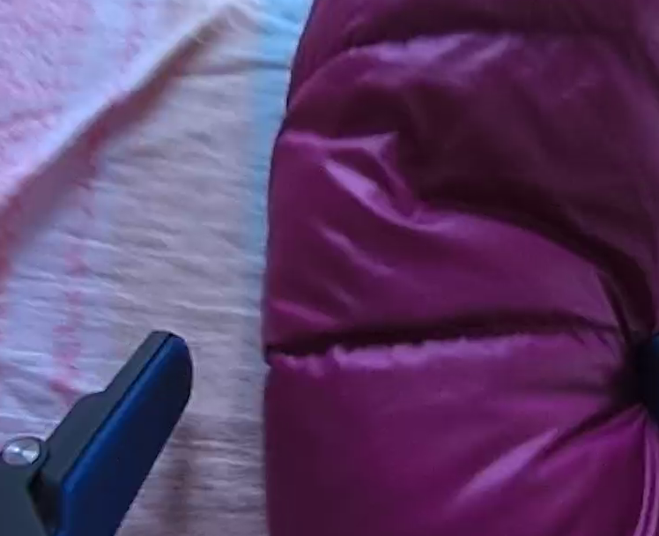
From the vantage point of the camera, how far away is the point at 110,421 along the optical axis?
8.7 centimetres

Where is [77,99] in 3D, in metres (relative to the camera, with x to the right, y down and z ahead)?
(-0.091, -0.055, 0.168)

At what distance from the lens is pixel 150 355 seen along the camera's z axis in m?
0.11

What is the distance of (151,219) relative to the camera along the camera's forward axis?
0.521ft

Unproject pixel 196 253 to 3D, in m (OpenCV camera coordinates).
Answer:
(-0.040, -0.004, 0.158)

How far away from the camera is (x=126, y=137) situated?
16.9 centimetres

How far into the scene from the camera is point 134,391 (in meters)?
0.10

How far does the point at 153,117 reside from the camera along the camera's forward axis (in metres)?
0.17

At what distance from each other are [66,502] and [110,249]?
0.310 feet

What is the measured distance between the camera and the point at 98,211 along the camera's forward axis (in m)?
0.15

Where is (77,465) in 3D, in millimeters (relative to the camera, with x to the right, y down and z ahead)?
(-40, 32, 75)

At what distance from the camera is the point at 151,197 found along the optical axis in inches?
6.39

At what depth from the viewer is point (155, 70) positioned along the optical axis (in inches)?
7.26
